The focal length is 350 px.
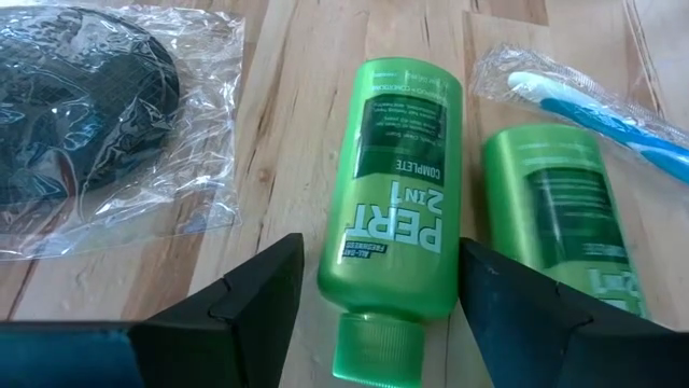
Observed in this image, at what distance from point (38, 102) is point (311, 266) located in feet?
0.316

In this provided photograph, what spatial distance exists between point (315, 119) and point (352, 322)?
0.246ft

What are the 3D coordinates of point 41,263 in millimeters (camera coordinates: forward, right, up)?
(100, -89, -19)

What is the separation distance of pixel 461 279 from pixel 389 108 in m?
0.055

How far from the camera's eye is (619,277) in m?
0.093

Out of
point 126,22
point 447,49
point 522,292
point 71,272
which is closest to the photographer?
point 522,292

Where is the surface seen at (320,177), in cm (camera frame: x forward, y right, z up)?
(12.2, -0.9, 0.7)

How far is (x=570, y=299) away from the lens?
0.219 ft

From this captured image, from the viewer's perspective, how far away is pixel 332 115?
13.2cm

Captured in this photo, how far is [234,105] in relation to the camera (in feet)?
0.421

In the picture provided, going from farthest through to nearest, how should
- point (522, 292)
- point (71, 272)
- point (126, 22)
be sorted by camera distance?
point (126, 22) > point (71, 272) > point (522, 292)

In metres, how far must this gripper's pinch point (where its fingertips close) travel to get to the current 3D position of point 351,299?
0.023

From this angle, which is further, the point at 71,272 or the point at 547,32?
the point at 547,32

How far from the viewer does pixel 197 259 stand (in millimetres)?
106

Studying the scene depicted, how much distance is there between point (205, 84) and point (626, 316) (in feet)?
0.453

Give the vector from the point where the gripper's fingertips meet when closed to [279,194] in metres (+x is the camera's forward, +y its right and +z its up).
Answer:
(0.008, -0.033, 0.020)

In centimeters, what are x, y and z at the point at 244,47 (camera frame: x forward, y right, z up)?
(13.9, -4.1, 6.0)

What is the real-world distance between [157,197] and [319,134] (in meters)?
0.058

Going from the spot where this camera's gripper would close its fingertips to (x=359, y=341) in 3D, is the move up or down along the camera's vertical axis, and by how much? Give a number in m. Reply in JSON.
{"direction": "down", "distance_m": 0.017}

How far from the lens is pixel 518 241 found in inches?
3.89

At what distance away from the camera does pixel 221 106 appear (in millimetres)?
127

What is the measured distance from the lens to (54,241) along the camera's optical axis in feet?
0.338

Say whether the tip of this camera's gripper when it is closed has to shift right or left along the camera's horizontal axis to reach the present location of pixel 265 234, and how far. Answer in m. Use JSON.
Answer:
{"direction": "left", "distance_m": 0.036}

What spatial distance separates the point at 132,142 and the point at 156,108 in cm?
1.4

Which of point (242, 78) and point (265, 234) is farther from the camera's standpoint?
point (242, 78)

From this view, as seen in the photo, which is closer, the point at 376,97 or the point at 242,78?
the point at 376,97

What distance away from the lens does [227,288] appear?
0.070 m
